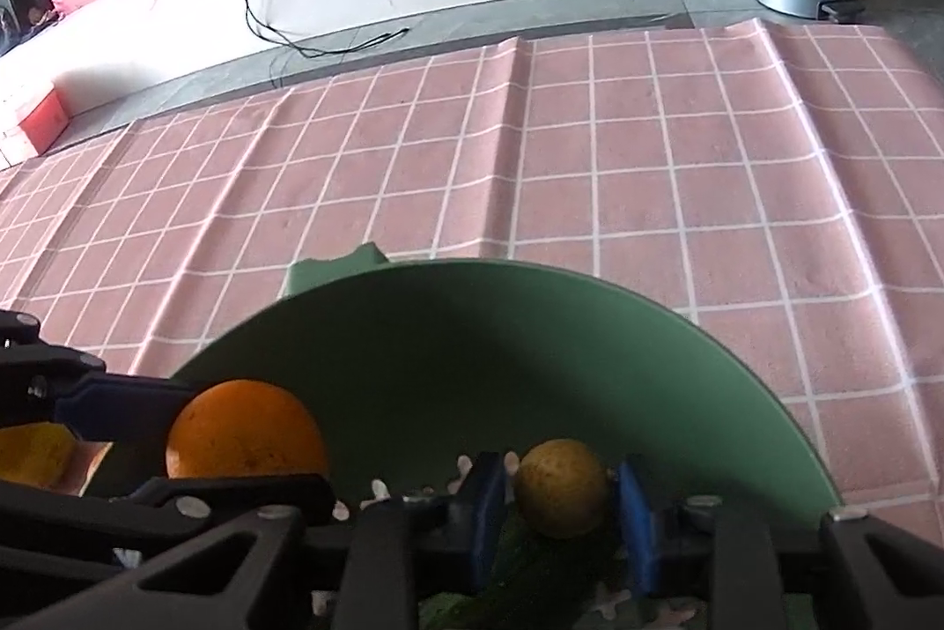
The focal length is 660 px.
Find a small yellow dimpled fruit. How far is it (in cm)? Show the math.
Location: (561, 484)
Edges: (543, 443), (580, 535)
Apparent size = √((580 − 543)² + (535 − 443)²) = 99 px
Real size ≈ 2.2 cm
Distance = focal length × real size ÷ apparent size = 660 × 2.2 ÷ 99 = 14.7 cm
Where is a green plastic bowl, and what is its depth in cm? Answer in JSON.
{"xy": [424, 365], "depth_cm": 19.7}
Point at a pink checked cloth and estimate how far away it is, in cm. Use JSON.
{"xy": [795, 186], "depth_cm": 30.6}
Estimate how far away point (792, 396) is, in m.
0.230
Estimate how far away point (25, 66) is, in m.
1.454
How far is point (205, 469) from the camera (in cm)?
14.1
